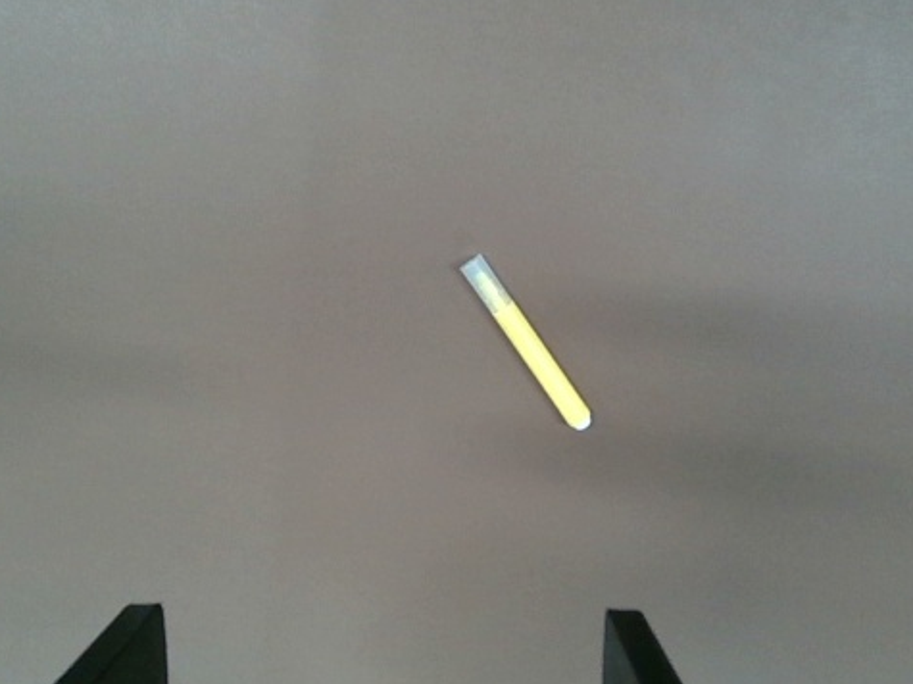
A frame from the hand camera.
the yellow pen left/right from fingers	right 2.8 inches
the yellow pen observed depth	18.7 inches
